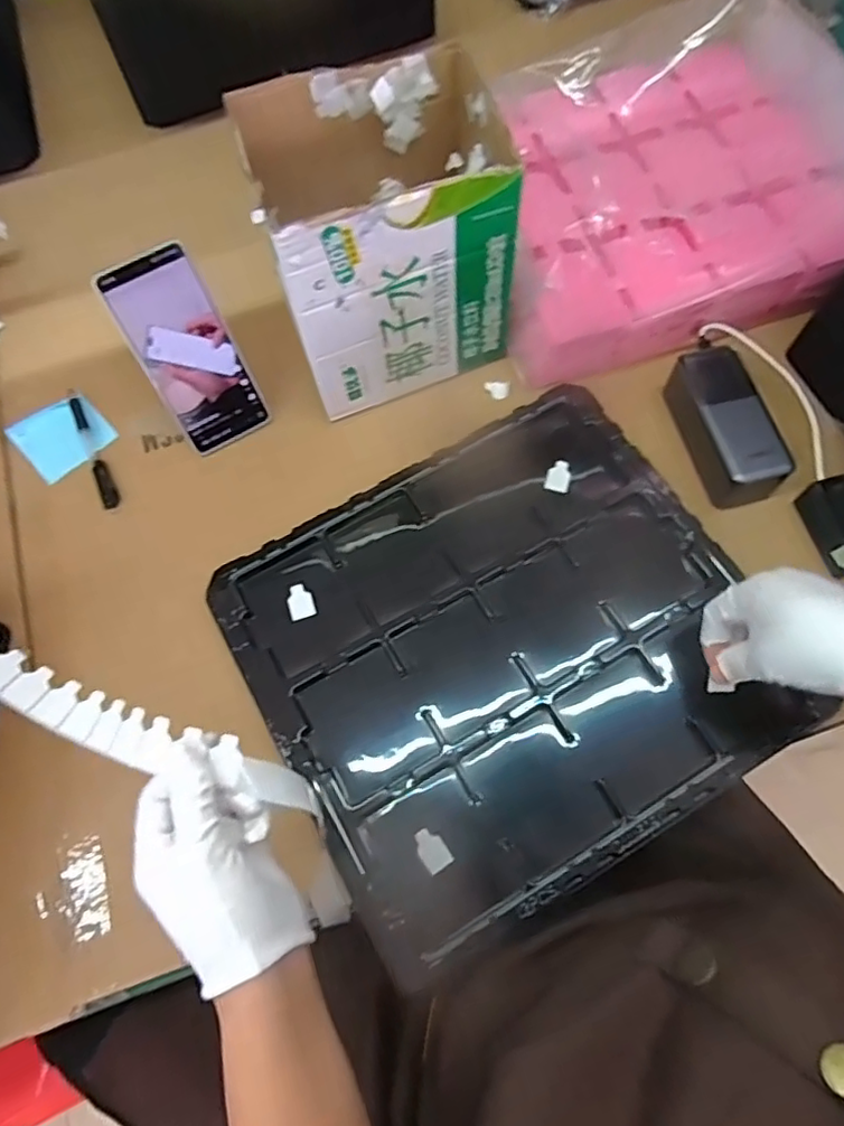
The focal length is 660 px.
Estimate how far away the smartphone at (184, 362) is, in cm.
57.2
